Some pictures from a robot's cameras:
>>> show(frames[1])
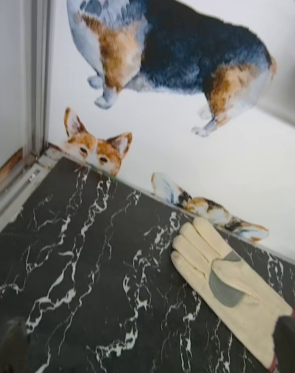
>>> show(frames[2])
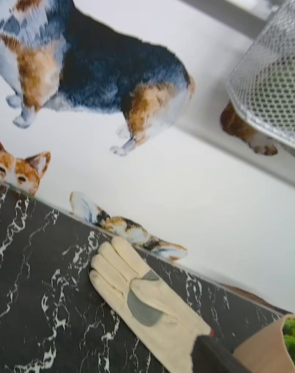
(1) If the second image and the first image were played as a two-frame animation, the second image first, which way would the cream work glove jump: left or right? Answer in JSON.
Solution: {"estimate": "right"}
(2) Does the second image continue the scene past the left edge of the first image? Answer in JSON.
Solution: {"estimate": "no"}
